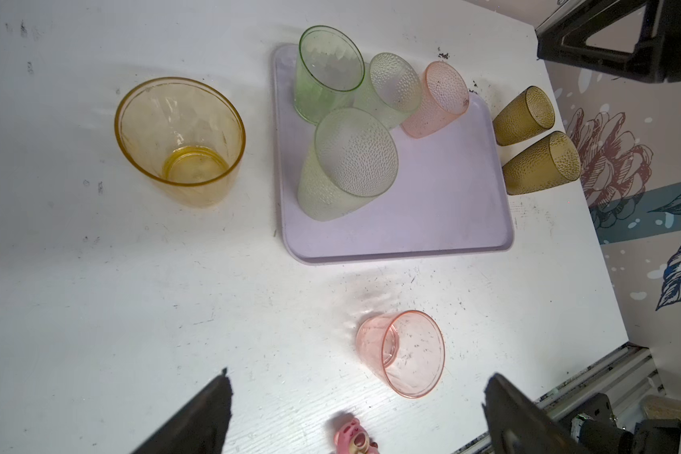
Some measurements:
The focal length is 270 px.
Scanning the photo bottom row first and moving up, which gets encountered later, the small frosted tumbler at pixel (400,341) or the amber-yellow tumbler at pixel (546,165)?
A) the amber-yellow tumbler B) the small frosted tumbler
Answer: A
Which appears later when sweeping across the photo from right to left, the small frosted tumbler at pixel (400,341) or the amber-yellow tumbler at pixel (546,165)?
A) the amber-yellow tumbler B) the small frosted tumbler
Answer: B
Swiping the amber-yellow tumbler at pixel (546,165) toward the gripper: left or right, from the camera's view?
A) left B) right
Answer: A
